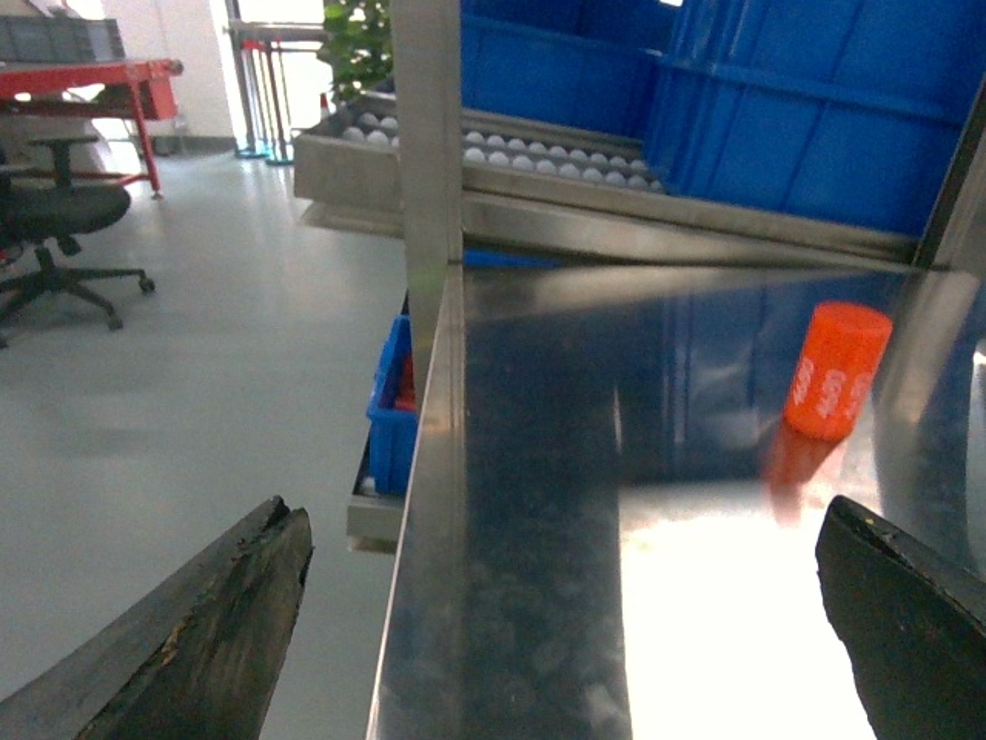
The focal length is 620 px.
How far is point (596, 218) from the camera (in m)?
0.717
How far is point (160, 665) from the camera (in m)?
0.066
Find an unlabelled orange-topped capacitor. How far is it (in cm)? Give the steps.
Location: (848, 338)
Edges: (814, 437), (858, 305)
Size in pixels = √((858 − 814)² + (437 − 305)²) = 139 px
Actual size ≈ 9.3 cm
Depth = focal length × actual size ÷ size in pixels = 620 × 9.3 ÷ 139 = 41.5 cm
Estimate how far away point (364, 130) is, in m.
1.024
